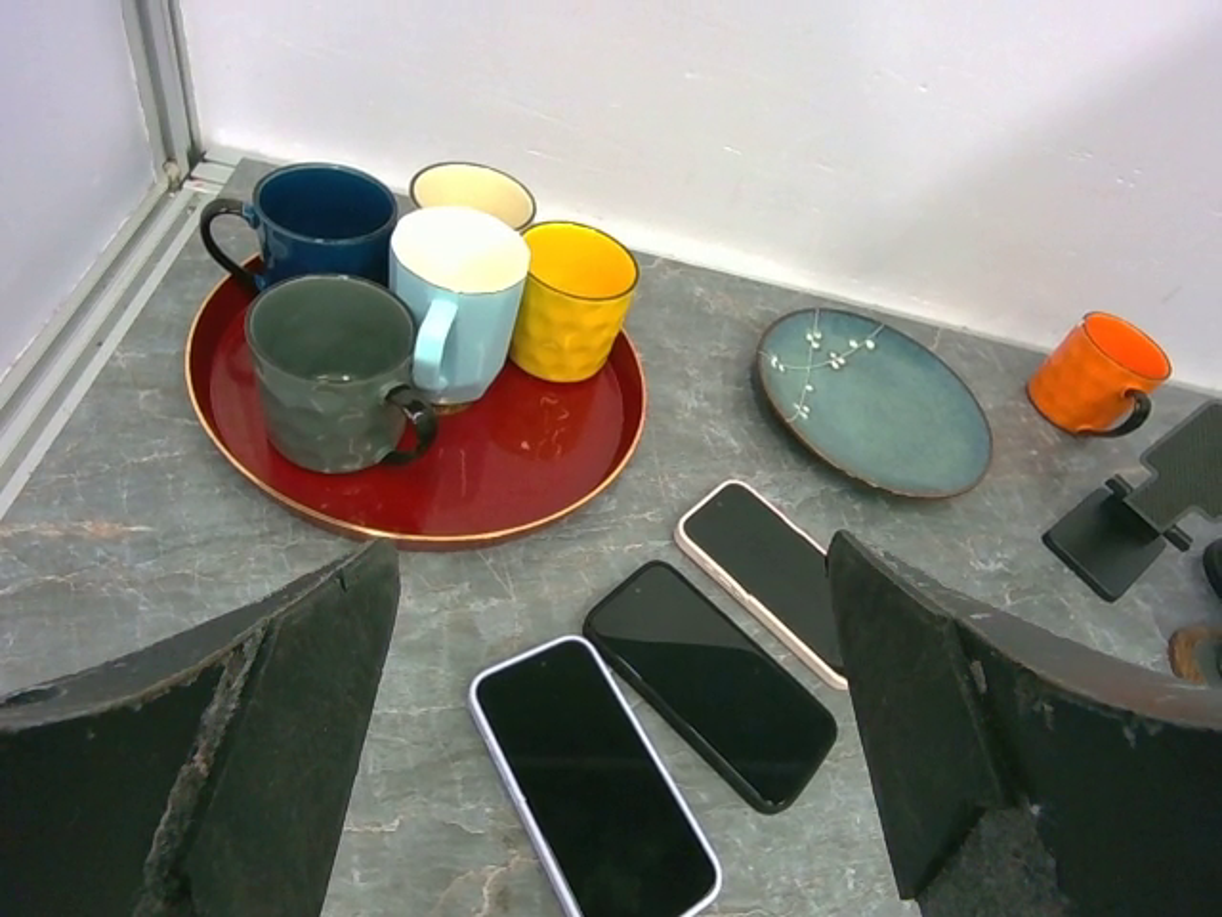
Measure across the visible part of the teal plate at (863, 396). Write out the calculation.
True size ~ 20.8 cm
Opposite edges: (763, 336), (985, 470)
Size in the image = sqrt((985 - 763)**2 + (470 - 336)**2) = 259 px
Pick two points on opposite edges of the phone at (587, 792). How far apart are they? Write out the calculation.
True size ~ 7.5 cm
Opposite edges: (526, 822), (659, 759)
Size in the image = sqrt((659 - 526)**2 + (822 - 759)**2) = 147 px
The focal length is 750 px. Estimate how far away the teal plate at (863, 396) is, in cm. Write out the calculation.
Distance = focal length * true size / size in the image = 750 * 20.8 / 259 = 60.2 cm
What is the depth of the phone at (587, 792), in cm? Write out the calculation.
Distance = focal length * true size / size in the image = 750 * 7.5 / 147 = 38.3 cm
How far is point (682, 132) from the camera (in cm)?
65.6
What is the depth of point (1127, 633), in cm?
56.1
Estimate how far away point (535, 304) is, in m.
0.502
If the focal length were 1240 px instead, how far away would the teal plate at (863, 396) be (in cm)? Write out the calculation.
Distance = focal length * true size / size in the image = 1240 * 20.8 / 259 = 99.6 cm
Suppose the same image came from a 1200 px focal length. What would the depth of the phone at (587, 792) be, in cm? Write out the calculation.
Distance = focal length * true size / size in the image = 1200 * 7.5 / 147 = 61.2 cm
